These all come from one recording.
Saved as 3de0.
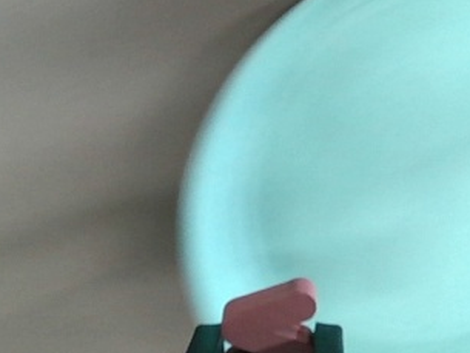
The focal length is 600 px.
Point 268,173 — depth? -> About 21.3 cm.
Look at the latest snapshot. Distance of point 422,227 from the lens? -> 22.3 cm from the camera.
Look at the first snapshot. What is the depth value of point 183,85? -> Roughly 20.9 cm.
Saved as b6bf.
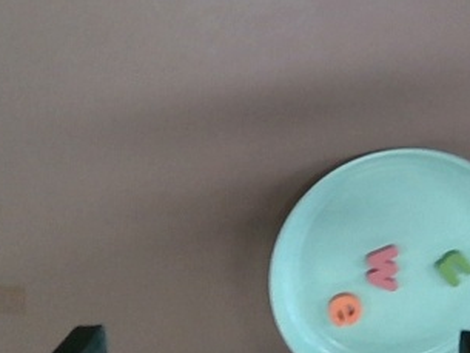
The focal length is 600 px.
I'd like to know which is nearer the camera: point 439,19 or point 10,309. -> It's point 439,19.
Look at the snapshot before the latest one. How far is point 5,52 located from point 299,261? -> I'd say 12.6 cm.
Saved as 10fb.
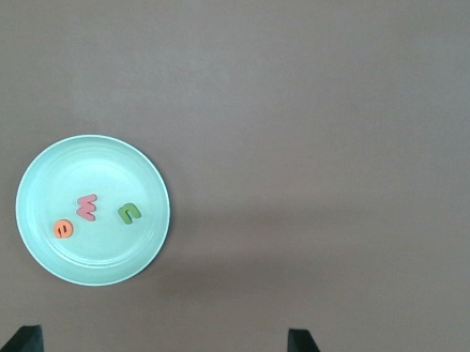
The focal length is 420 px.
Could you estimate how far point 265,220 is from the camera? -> The depth is 56.4 cm.
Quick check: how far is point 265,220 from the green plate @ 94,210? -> They're about 22.8 cm apart.
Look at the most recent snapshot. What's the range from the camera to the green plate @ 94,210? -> It's 53.5 cm away.
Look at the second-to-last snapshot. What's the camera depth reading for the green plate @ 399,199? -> Maybe 44.5 cm.
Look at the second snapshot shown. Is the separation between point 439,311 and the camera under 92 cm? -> yep
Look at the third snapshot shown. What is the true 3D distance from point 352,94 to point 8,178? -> Just about 46.9 cm.
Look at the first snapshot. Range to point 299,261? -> The depth is 22.7 cm.
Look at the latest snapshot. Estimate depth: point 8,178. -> Looks like 52.7 cm.
